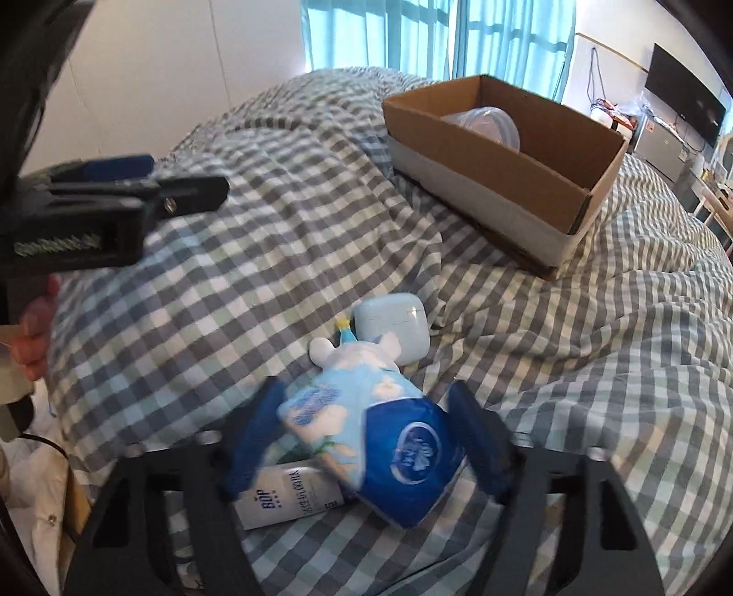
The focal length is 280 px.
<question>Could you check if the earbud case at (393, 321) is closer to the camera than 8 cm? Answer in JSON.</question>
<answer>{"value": false}</answer>
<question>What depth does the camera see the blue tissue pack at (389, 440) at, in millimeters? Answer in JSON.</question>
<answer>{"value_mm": 97}</answer>
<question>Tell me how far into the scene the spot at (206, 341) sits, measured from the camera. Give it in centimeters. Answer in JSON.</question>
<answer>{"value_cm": 12.5}</answer>
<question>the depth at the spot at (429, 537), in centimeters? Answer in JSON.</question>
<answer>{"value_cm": 9.1}</answer>
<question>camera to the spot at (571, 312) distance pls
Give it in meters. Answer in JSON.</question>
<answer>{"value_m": 0.186}</answer>
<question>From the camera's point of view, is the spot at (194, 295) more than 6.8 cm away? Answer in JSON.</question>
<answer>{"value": true}</answer>
